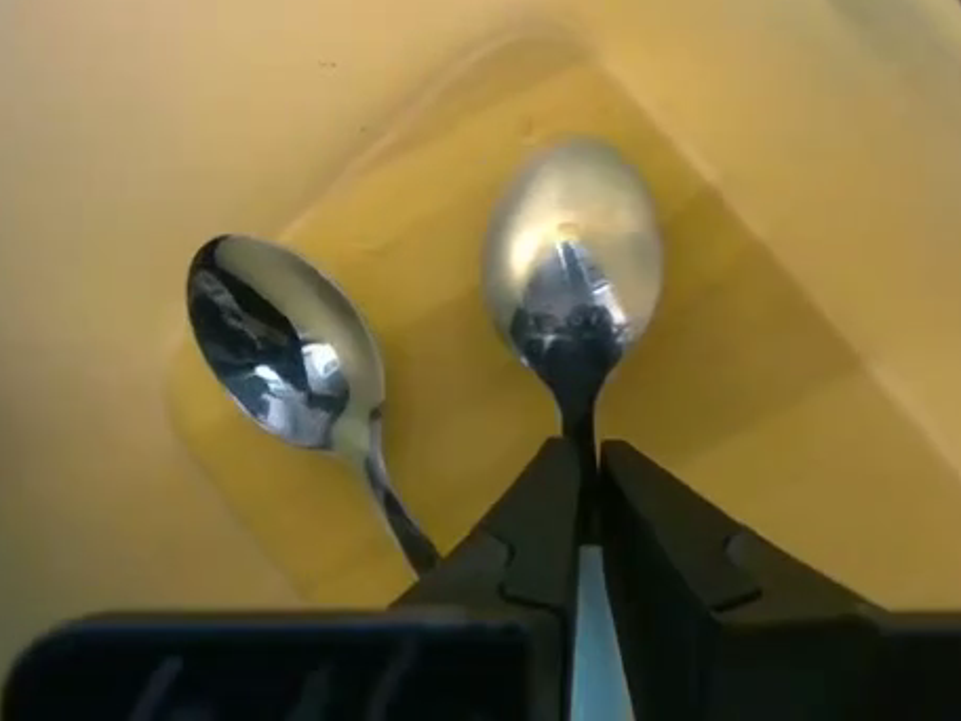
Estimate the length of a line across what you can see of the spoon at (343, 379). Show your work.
Physical size ≈ 2.2 cm
Edge pixels: (284, 439), (377, 346)
Size in the image = √((377 - 284)² + (439 - 346)²) = 132 px
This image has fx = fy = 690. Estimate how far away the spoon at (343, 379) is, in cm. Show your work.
Depth = focal length × physical size / size in the image = 690 × 2.2 / 132 = 11.5 cm
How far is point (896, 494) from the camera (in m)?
0.114
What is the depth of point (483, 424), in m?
0.124
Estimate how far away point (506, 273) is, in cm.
10.9
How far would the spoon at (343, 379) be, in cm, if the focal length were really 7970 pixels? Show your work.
Depth = focal length × physical size / size in the image = 7970 × 2.2 / 132 = 132.8 cm
